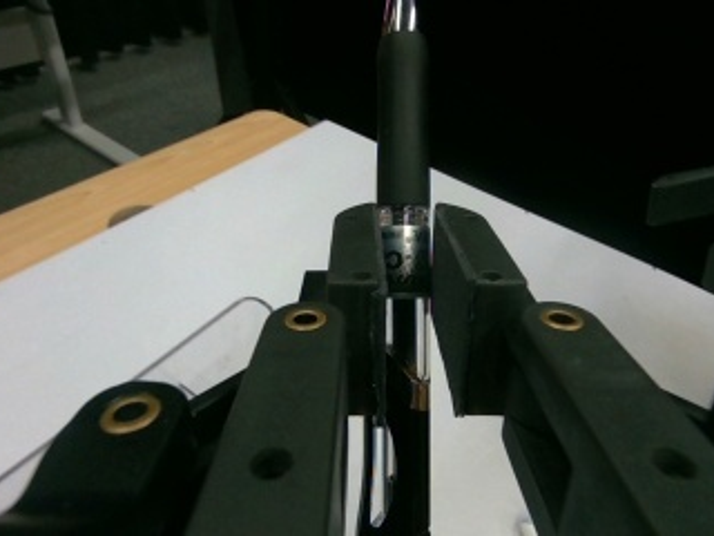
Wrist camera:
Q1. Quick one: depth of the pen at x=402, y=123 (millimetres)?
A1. around 96 millimetres

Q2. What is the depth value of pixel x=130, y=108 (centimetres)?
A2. around 196 centimetres

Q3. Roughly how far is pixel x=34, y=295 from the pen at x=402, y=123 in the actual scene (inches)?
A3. around 13 inches

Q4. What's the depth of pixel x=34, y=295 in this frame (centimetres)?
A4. around 34 centimetres

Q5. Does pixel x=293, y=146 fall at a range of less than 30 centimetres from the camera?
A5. no

